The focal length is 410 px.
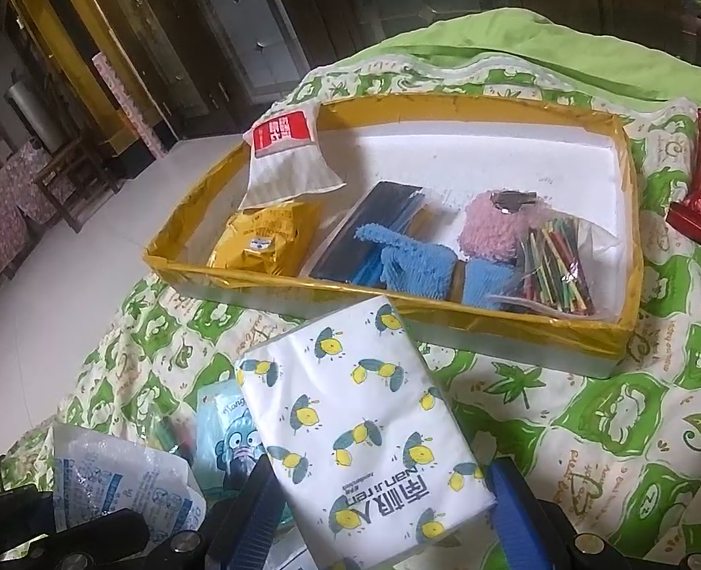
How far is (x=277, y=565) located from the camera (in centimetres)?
12.8

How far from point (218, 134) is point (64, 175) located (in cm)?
126.6

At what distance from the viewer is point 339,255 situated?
0.709 feet

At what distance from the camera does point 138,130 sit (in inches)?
88.81

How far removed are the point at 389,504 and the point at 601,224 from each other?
7.71 inches

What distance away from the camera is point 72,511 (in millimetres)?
129

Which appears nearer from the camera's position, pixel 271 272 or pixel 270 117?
pixel 271 272

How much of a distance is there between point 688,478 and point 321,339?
0.478ft

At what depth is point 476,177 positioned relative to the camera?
0.258 meters

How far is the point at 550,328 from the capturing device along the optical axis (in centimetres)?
13.5

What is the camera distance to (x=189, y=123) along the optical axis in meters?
2.301

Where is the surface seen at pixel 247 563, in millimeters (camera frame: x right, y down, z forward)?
(-25, 61, 72)

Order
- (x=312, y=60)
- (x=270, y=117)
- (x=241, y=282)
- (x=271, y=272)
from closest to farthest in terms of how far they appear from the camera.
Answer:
(x=241, y=282) → (x=271, y=272) → (x=270, y=117) → (x=312, y=60)

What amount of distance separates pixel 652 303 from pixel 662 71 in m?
0.274

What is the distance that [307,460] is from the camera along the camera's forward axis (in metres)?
0.101

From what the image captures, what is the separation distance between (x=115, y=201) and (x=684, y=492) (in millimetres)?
2760

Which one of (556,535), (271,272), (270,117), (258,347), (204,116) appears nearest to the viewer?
(556,535)

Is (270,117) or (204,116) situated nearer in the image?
(270,117)

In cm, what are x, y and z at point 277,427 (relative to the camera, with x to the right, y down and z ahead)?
(-2.1, 3.9, 10.7)

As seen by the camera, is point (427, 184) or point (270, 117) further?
point (270, 117)

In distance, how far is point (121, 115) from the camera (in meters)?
2.163

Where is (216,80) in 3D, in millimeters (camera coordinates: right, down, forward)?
(-686, -1068, 1798)

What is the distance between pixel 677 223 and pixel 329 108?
27.9 centimetres
